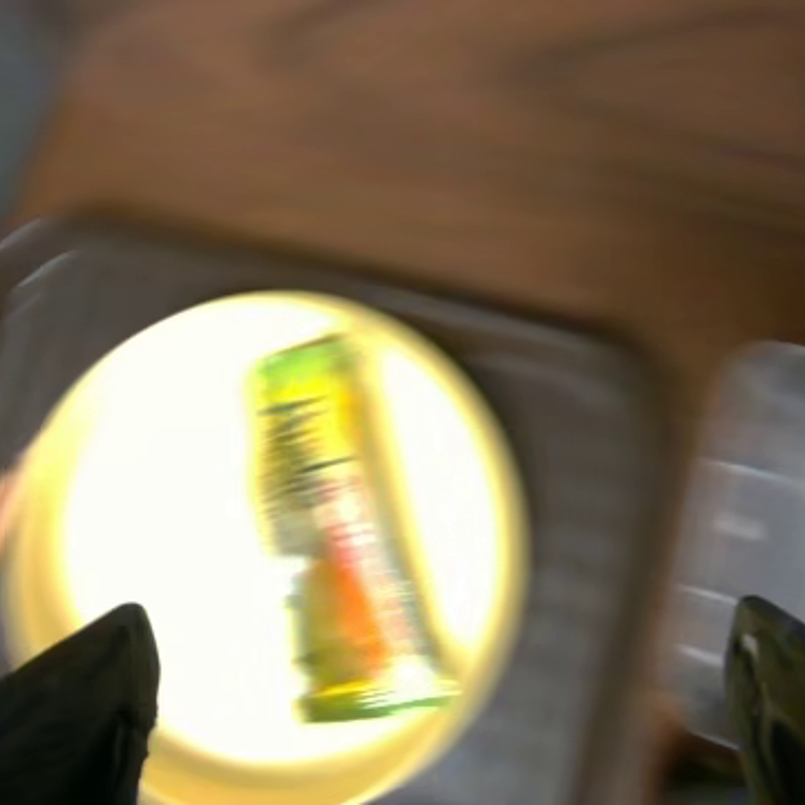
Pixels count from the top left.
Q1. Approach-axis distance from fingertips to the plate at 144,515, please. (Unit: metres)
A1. ~0.167 m.

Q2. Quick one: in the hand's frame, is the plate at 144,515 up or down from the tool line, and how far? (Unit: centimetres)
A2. Down 8.8 cm.

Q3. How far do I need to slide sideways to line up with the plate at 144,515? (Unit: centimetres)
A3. Left 11.2 cm.

